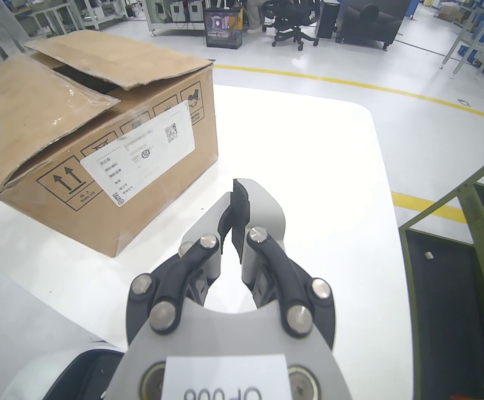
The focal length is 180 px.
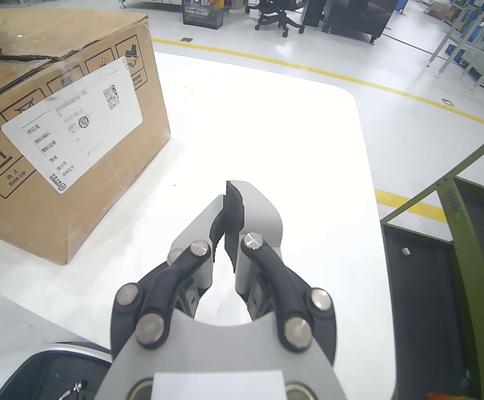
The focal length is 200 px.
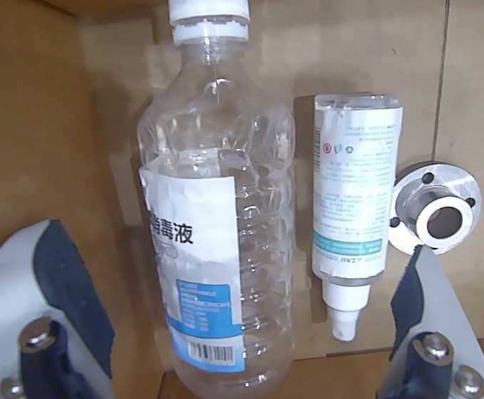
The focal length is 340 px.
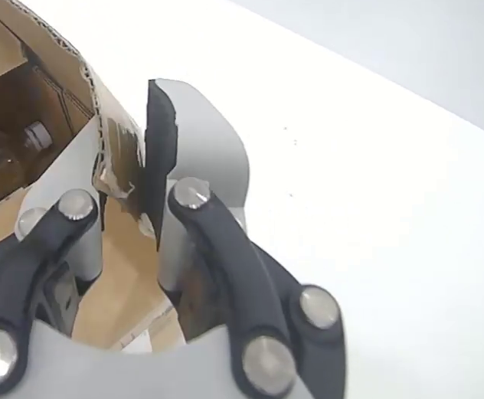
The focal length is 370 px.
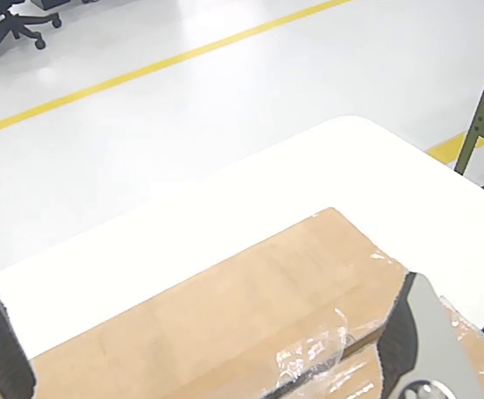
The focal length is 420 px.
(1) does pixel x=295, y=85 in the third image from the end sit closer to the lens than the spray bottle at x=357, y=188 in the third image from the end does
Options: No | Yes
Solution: No
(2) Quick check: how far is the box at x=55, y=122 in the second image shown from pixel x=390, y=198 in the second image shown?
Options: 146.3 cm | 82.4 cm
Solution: 146.3 cm
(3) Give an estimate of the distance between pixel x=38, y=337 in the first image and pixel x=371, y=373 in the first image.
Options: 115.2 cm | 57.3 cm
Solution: 115.2 cm
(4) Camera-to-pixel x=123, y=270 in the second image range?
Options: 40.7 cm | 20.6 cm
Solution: 20.6 cm
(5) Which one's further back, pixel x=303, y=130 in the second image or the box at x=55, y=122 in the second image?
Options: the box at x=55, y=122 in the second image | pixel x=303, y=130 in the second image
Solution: pixel x=303, y=130 in the second image
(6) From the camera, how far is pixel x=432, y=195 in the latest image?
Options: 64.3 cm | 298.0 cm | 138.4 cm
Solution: 64.3 cm
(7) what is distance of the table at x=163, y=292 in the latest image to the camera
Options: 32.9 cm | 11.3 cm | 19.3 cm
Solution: 32.9 cm
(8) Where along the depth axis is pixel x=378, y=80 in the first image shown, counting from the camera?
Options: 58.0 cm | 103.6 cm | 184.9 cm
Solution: 184.9 cm
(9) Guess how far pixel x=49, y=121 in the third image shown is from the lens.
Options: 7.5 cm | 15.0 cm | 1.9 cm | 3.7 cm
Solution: 15.0 cm
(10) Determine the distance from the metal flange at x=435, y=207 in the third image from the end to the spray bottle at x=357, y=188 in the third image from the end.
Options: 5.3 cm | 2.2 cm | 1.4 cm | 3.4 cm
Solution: 5.3 cm
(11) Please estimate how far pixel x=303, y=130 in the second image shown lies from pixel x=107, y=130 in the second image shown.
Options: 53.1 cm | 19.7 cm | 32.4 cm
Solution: 32.4 cm
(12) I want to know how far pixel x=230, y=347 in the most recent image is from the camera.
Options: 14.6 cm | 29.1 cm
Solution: 29.1 cm
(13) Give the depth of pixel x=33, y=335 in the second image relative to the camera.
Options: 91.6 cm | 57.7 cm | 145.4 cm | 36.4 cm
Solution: 57.7 cm
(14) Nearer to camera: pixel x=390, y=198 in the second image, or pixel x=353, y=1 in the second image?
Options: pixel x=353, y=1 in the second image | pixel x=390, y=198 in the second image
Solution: pixel x=390, y=198 in the second image
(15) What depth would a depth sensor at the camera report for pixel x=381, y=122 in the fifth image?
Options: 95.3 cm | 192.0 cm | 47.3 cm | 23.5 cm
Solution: 192.0 cm
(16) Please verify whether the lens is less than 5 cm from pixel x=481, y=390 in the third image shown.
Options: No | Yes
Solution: No
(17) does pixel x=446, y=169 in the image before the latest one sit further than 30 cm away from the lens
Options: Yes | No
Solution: Yes
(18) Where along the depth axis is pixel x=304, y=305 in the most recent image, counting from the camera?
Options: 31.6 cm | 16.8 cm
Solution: 31.6 cm
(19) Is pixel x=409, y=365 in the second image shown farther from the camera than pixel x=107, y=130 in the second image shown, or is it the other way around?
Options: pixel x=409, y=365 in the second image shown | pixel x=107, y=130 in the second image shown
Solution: pixel x=409, y=365 in the second image shown
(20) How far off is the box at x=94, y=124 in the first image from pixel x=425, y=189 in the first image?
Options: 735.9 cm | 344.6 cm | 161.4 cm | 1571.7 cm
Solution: 161.4 cm
